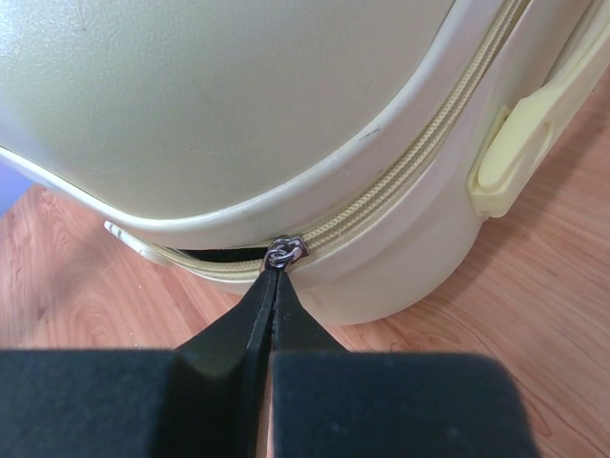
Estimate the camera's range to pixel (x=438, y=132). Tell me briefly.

Pixel (x=438, y=132) appears at a camera distance of 121 millimeters.

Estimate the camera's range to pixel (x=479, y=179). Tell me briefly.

Pixel (x=479, y=179) appears at a camera distance of 158 millimeters.

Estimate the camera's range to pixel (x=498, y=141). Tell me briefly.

Pixel (x=498, y=141) appears at a camera distance of 155 millimeters.

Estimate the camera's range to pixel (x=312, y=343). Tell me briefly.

Pixel (x=312, y=343) appears at a camera distance of 82 millimeters.

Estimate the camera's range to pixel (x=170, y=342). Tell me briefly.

Pixel (x=170, y=342) appears at a camera distance of 326 millimeters.

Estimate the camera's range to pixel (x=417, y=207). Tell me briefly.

Pixel (x=417, y=207) appears at a camera distance of 137 millimeters.

